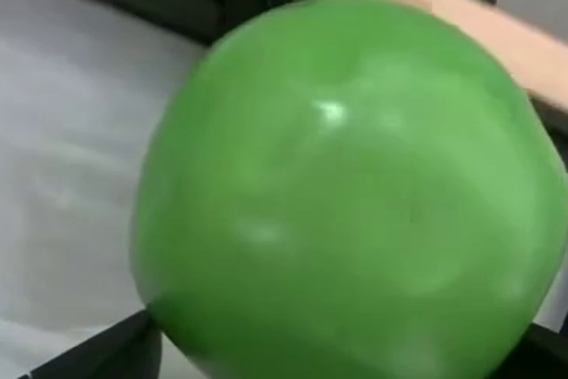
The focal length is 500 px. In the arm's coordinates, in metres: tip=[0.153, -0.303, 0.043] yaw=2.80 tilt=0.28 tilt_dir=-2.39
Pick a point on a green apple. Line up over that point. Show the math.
Green apple: pixel (350, 208)
Going straight down, the gripper lands at: (333, 336)
Gap right in the picture ≈ -0.006 m (as if seen from straight overhead; perspective puts the point's pixel right of the landing spot)
Gap up in the picture ≈ 0.028 m
Picture right, in the arm's axes = (cos(yaw), sin(yaw)) = (cos(2.80), sin(2.80)) = (-0.942, 0.335)
Picture up, in the arm's axes = (-sin(yaw), cos(yaw)) = (-0.335, -0.942)
Move = gap right · picture right + gap up · picture up = -0.006 · (-0.942, 0.335) + 0.028 · (-0.335, -0.942) = (-0.004, -0.028) m
Goal = tip + move = (0.153, -0.303) + (-0.004, -0.028) = (0.149, -0.331) m
Distance to move = √((-0.004)² + (-0.028)²) = 0.028 m
Lined up to begin with (within 0.02 m)? 0.028 ≥ 0.02, so no
